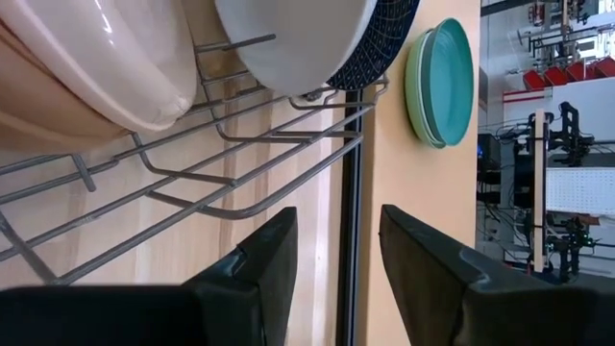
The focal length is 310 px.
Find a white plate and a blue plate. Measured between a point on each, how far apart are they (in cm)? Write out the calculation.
White plate: pixel (71, 32), depth ≈ 8.7 cm
Blue plate: pixel (447, 71), depth ≈ 69.7 cm
Difference in the image plane ≈ 42.4 cm
Depth difference = 69.7 - 8.7 = 61.0 cm
Total distance = √(difference in the image plane² + depth difference²) = √(42.4² + 61.0²) = 74.3 cm
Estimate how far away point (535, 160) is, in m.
2.454
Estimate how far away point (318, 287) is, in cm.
40.3
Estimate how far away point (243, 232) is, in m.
0.313
